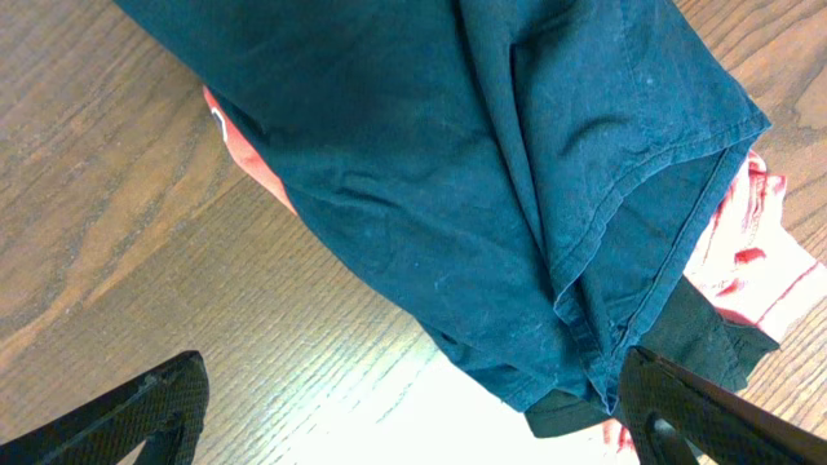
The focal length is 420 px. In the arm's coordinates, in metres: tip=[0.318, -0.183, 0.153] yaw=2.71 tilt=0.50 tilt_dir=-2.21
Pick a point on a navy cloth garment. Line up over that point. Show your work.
Navy cloth garment: pixel (504, 141)
Spot straight below the gripper: (381, 304)
Gap right in the picture ≈ 0.060 m
Gap up in the picture ≈ 0.088 m
Picture right, in the arm's axes = (cos(yaw), sin(yaw)) = (cos(2.71), sin(2.71)) = (-0.908, 0.418)
Picture up, in the arm's axes = (-sin(yaw), cos(yaw)) = (-0.418, -0.908)
Move = gap right · picture right + gap up · picture up = 0.060 · (-0.908, 0.418) + 0.088 · (-0.418, -0.908) = (-0.091, -0.055) m
Target = tip + move = (0.318, -0.183) + (-0.091, -0.055) = (0.227, -0.238) m
Length of the move = √((-0.091)² + (-0.055)²) = 0.106 m
Lined up before the move (within 0.02 m)? 0.106 ≥ 0.02, so no
